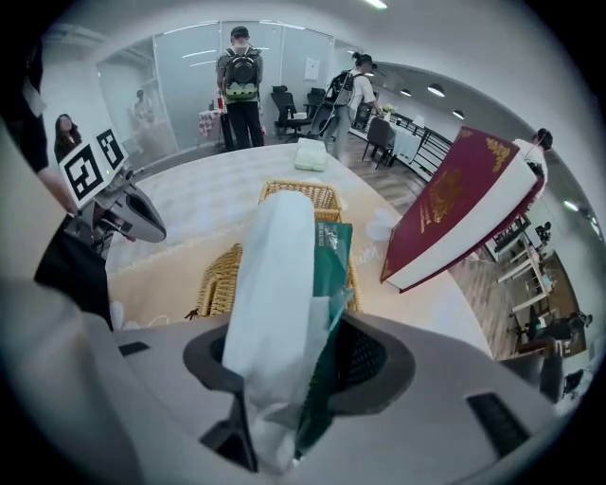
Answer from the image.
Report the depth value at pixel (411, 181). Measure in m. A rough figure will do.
2.17 m

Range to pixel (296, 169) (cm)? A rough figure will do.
45 cm

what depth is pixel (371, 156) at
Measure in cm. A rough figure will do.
251 cm

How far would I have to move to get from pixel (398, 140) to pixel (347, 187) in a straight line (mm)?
2542 mm

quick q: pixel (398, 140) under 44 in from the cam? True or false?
false

